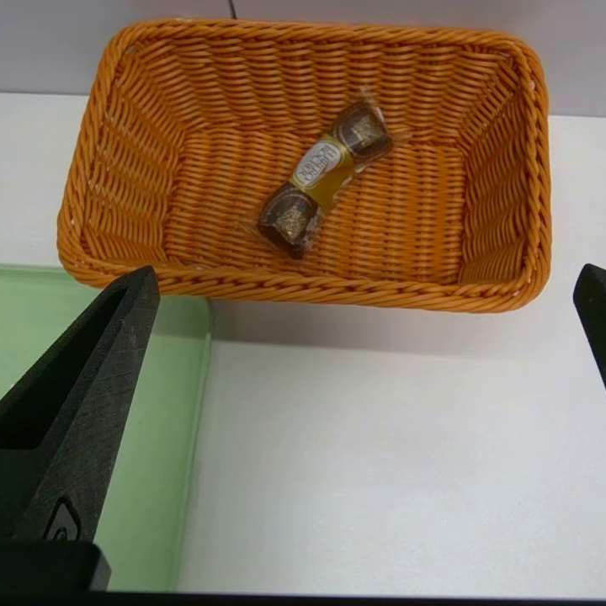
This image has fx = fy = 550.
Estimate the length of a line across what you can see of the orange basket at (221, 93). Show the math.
Physical size ≈ 29.4 cm
Edges: (76, 149), (548, 174)
Size in the image = √((548 - 76)² + (174 - 149)²) = 473 px
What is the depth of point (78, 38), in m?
0.41
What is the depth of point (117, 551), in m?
0.36
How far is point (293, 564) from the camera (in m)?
0.35
